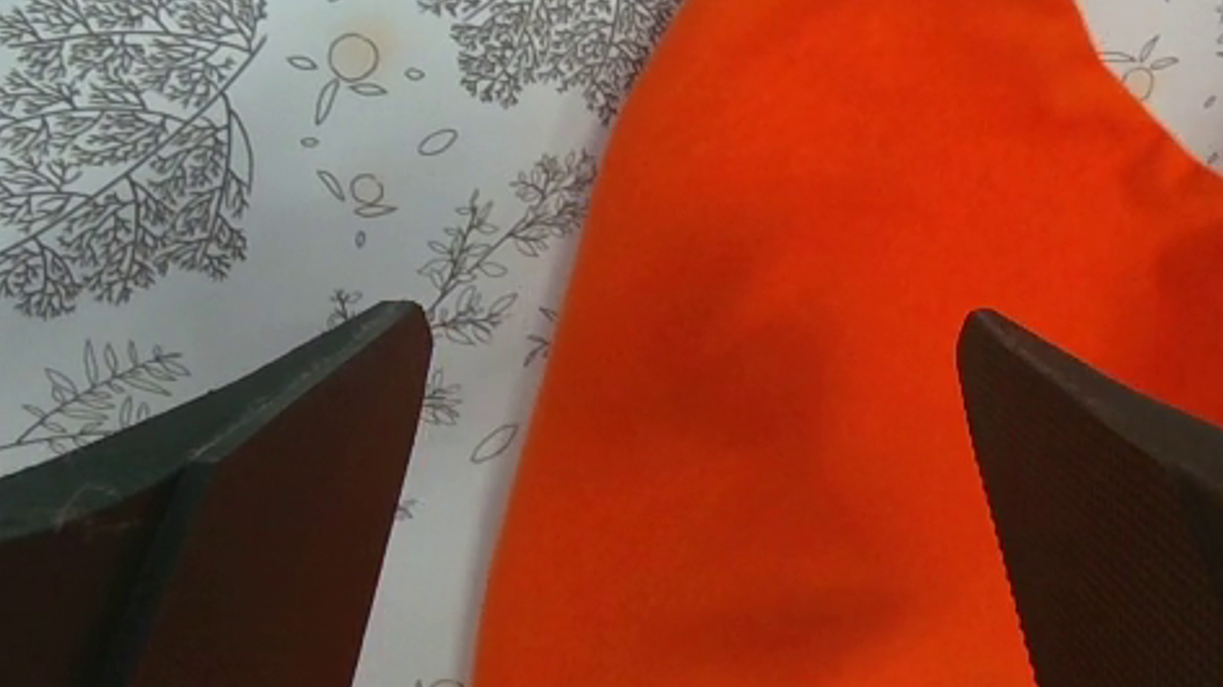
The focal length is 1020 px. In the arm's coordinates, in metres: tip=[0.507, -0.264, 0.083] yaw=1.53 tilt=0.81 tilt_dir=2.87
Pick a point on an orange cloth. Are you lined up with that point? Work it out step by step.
Orange cloth: pixel (879, 138)
Going straight down, the gripper lands at: (628, 274)
Error right in the image ≈ 0.053 m
Error up in the image ≈ 0.026 m
Image right, in the arm's axes = (cos(yaw), sin(yaw)) = (cos(1.53), sin(1.53)) = (0.041, 0.999)
Image up, in the arm's axes = (-sin(yaw), cos(yaw)) = (-0.999, 0.041)
Move = error right × image right + error up × image up = 0.053 × (0.041, 0.999) + 0.026 × (-0.999, 0.041) = (-0.024, 0.054) m
Goal = tip + move = (0.507, -0.264) + (-0.024, 0.054) = (0.483, -0.210) m
Distance to move = √((-0.024)² + 0.054²) = 0.059 m
Lined up (within 0.02 m)? 0.059 ≥ 0.02, so no
